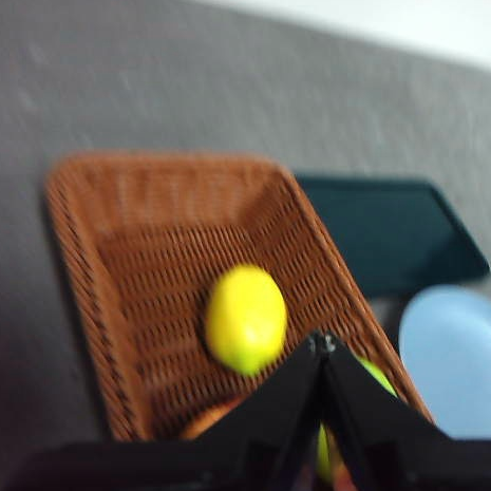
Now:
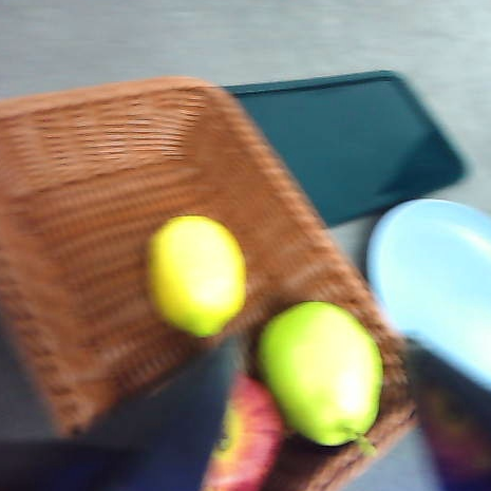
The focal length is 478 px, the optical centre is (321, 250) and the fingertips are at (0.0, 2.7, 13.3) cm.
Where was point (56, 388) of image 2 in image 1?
[119, 392]
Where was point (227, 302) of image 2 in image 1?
[271, 345]
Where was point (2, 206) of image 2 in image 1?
[92, 235]
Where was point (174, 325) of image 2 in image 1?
[221, 359]
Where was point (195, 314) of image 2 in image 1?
[244, 350]
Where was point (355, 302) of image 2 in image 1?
[387, 364]
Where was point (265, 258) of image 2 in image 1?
[305, 315]
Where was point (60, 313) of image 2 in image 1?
[122, 334]
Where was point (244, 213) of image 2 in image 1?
[291, 274]
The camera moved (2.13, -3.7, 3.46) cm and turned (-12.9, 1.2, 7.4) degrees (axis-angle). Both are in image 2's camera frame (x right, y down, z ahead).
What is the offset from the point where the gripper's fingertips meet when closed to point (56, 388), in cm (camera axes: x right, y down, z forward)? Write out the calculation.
Same point in image 1: (119, 392)
Lens distortion: small
Corrected for the turn = (119, 392) rotated by (12.9, -1.2, -7.4) degrees = (129, 306)
Shift in y = 306 - 388 = -82 px
Pixels from centre = 306 - 250 = 56 px
Depth = (focal length · move down - pixels from centre · move ahead) / shift = (478 · (-3.7) - 56 · 3.46) / (-82) = (-1768.6 - 193.76) / (-82) = -1962.36 / (-82) = 23.9 cm
Right of the camera ≈ -13.1 cm
Down from the camera ≈ 6.8 cm
From the fingertips = (right, down, depth) - fingertips = (-13.1, 6.8, 23.9) - (0.0, 2.7, 13.3) = (-13.1, 4.1, 10.6) cm
If I closed now, would that point be between the fingertips? no
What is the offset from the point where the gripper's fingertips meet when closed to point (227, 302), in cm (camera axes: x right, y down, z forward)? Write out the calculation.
Same point in image 1: (271, 345)
Lens distortion: small
Corrected for the turn = (271, 345) rotated by (12.9, -1.2, -7.4) degrees = (268, 243)
Shift in y = 243 - 302 = -59 px
Pixels from centre = 243 - 250 = -7 px
Depth = (focal length · move down - pixels from centre · move ahead) / shift = (478 · (-3.7) - (-7) · 3.46) / (-59) = (-1768.6 - (-24.22)) / (-59) = -1744.38 / (-59) = 29.6 cm
Right of the camera = (x - centre x) · depth / focal length = (227 - 321) · 29.6 / 478 = -5.8 cm
Down from the camera = (y - centre y) · depth / focal length = (302 - 250) · 29.6 / 478 = 3.2 cm
From the fingertips = (right, down, depth) - fingertips = (-5.8, 3.2, 29.6) - (0.0, 2.7, 13.3) = (-5.8, 0.5, 16.3) cm
If I closed now, would that point be between the fingertips? no
